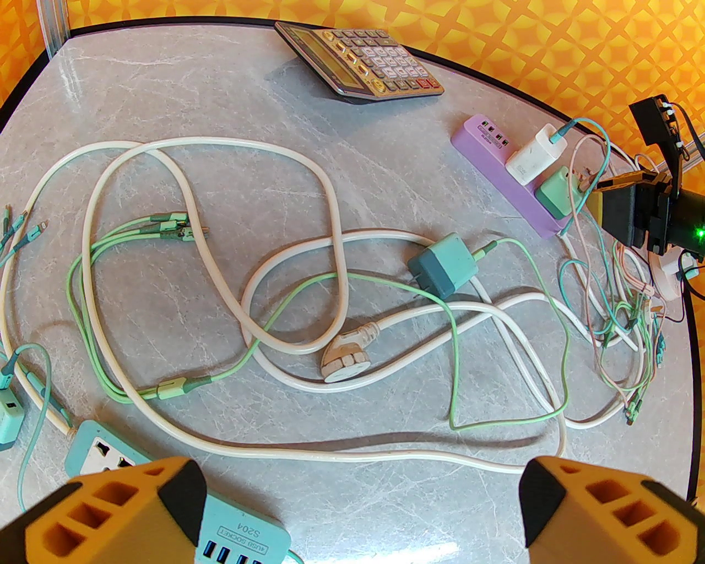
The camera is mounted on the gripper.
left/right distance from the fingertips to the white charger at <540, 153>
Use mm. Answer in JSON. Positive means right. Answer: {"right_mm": 199}
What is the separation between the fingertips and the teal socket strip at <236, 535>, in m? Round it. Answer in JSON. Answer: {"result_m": 0.16}
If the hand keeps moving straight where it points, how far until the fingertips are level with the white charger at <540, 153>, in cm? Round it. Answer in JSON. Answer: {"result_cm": 27}
